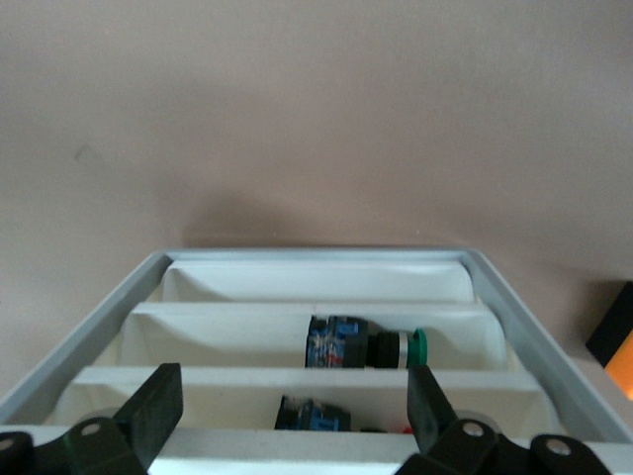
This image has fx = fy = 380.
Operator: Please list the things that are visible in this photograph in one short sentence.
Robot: The photograph shows two black gripper fingers, a pale tray with dividers, two dark components with blue parts, and a black and orange object on a plain surface.
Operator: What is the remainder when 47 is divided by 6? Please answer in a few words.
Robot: The remainder is 5
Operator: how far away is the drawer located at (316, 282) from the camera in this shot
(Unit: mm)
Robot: About 330 mm
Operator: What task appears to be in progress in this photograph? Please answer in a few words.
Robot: Picking or sorting parts in a tray
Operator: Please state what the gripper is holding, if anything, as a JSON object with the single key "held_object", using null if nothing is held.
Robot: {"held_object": null}
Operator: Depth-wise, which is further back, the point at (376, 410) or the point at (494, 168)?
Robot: The point at (494, 168)
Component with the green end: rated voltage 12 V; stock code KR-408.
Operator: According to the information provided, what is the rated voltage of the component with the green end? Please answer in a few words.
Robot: 12 V
